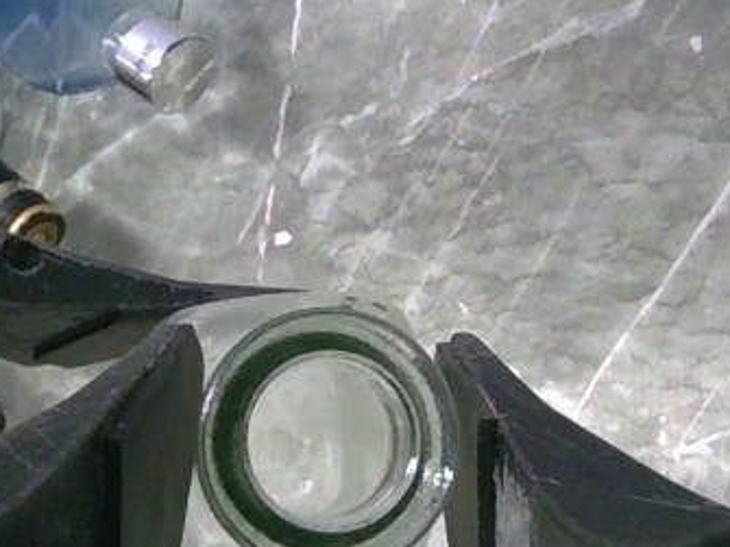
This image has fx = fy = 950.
* **the point at <480, 367>/the point at <611, 70> farther from lens:** point at <611, 70>
* **distance between the point at <299, 29> and the point at <661, 439> (millimetres):** 213
* **the point at <582, 399> distance from lens (millimetres):** 333
